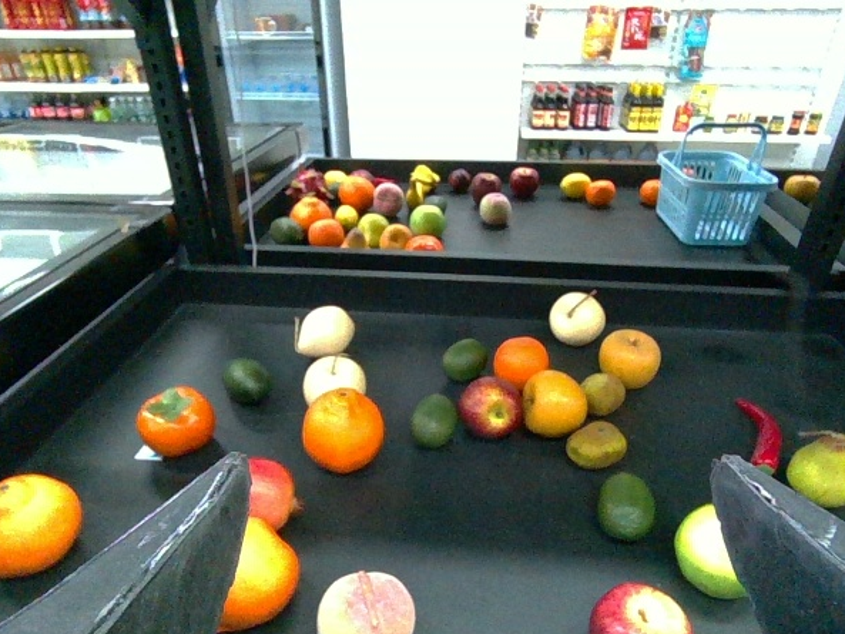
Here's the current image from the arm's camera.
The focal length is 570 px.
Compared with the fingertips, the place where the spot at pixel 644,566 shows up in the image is lower.
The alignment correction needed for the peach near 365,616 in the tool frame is 6cm left and 37cm down.
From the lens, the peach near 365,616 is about 48cm away.
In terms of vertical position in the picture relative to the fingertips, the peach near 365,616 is further down.
